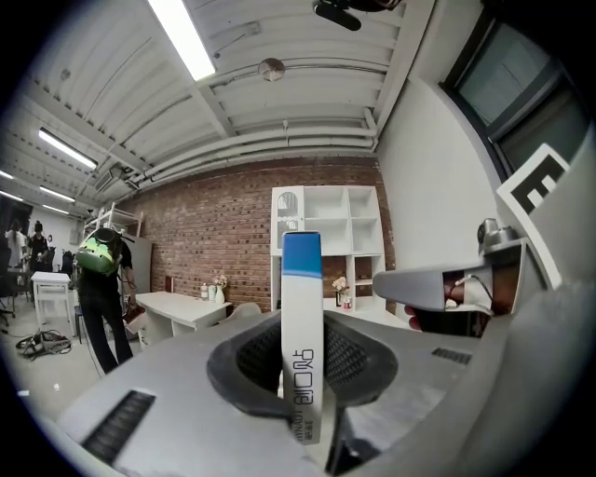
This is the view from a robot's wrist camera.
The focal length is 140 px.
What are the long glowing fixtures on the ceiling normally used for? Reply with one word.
Lighting
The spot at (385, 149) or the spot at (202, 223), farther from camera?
the spot at (202, 223)
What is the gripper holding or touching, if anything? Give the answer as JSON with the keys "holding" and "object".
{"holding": true, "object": "slim white box with a blue end"}
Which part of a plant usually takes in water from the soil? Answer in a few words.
The roots
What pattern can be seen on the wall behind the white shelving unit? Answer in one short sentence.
The wall has a pattern of reddish-brown bricks laid in rows.
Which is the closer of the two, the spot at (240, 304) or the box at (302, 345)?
I'd say the box at (302, 345).
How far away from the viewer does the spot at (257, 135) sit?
I'd estimate 4.3ft.
